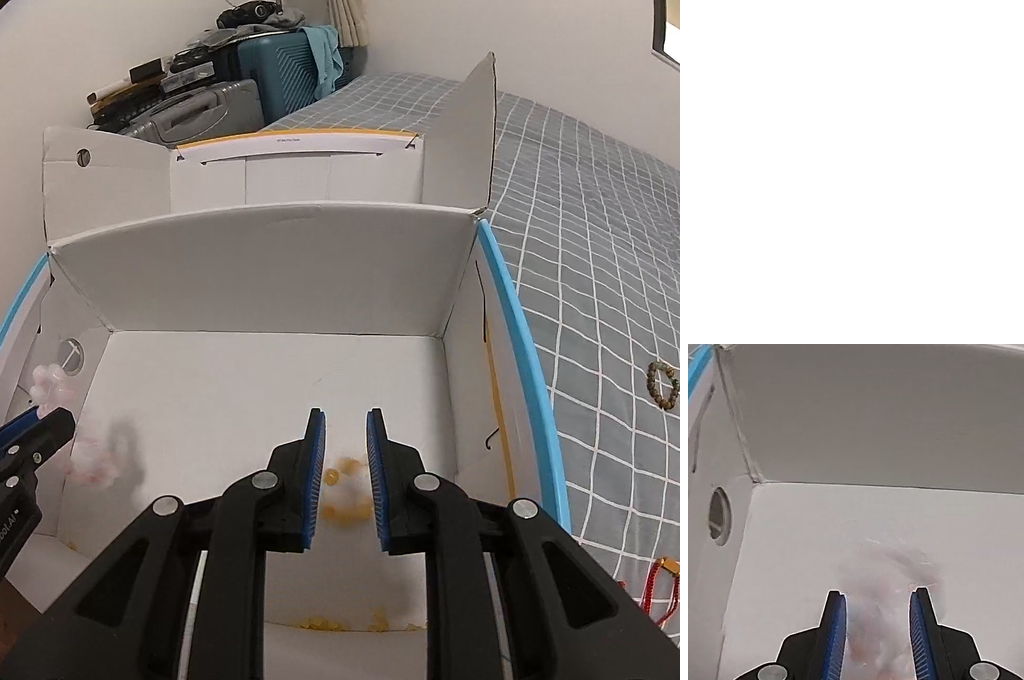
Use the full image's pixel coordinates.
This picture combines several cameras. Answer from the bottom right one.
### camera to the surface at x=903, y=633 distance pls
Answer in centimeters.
21.0 cm.

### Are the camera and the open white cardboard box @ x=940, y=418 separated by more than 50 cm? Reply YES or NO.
NO.

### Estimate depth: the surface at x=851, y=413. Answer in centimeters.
21.7 cm.

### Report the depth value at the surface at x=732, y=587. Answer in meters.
0.225 m.

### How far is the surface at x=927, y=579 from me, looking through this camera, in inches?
9.1 in.

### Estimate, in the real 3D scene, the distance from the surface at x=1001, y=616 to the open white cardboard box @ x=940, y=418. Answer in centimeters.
12.6 cm.

